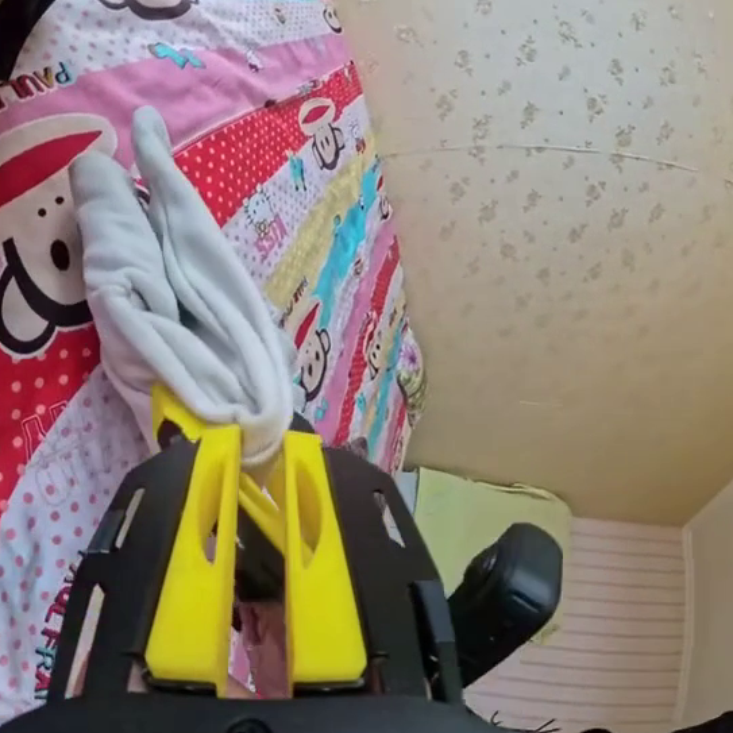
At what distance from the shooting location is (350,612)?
6.5 centimetres

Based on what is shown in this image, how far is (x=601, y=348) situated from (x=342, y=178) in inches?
57.70

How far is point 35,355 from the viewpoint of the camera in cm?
20.7

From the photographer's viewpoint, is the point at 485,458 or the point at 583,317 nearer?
the point at 583,317

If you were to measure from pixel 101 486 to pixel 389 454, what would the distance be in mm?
1350

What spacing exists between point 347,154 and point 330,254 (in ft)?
1.114

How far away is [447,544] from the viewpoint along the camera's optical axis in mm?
2415

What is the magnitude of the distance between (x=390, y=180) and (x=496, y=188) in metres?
0.376

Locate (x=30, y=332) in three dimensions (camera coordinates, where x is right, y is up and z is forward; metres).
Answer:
(-0.236, 0.037, 0.204)

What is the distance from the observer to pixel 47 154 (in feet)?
0.679

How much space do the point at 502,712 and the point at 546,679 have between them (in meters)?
0.418

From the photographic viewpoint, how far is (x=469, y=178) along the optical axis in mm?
1310

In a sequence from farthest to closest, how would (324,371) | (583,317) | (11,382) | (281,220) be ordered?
(583,317) → (324,371) → (281,220) → (11,382)

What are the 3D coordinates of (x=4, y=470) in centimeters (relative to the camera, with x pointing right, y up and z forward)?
(-24.9, -6.2, 17.5)

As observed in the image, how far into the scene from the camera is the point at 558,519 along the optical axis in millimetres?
2624

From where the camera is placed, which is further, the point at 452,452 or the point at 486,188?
the point at 452,452

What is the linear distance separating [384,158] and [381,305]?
53.7cm

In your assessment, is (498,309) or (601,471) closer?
(498,309)

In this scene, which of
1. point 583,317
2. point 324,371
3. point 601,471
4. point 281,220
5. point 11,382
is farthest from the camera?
point 601,471

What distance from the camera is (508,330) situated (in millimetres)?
1756

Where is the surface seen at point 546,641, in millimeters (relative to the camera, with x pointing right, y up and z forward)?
(1561, -1995, 2357)

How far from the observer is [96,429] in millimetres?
256

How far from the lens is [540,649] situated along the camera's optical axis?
2321 mm
